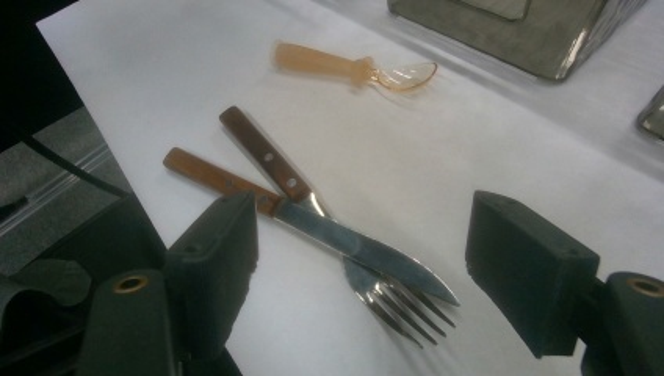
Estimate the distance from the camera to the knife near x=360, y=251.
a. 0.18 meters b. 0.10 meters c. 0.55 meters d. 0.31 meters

a

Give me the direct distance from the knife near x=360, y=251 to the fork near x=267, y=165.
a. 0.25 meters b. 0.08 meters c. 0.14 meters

b

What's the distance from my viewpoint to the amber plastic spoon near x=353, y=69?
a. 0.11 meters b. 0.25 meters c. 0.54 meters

b

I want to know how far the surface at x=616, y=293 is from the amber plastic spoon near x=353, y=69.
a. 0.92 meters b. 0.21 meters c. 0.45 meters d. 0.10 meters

b

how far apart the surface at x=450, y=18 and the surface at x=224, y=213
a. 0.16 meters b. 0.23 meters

b

